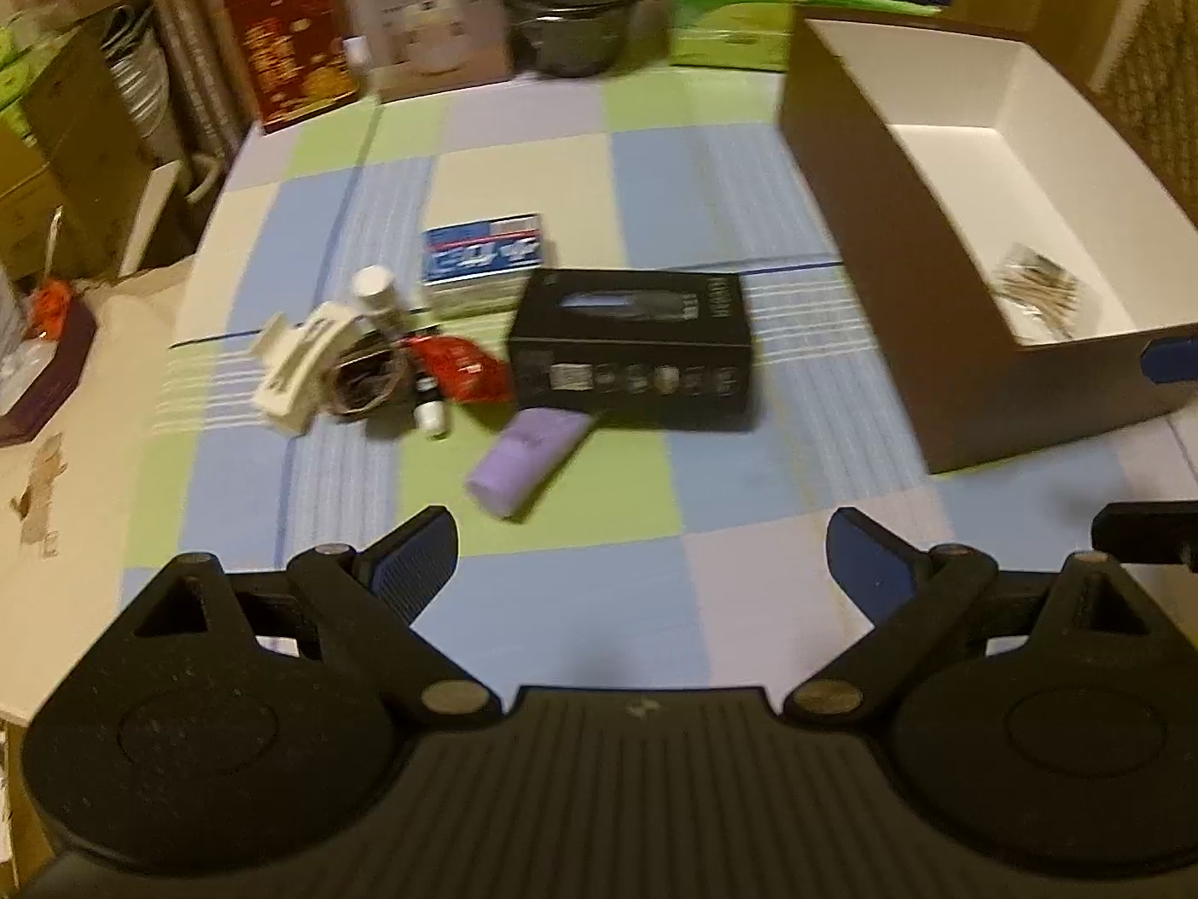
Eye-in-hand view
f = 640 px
### Is a small cleared corner of the counter enough for the red carton at pixel (293,40) if it's enough for the purple tube?
1: no 2: yes
1

### Would a sticker reading 'bigger of the pair' be misplaced if it went on the purple tube rather than the white carton at pixel (425,6)?
1: no 2: yes
2

### Which way should the camera pan to bring the small bottle at pixel (377,293) to the centre of the view, left or right?
1: right 2: left
2

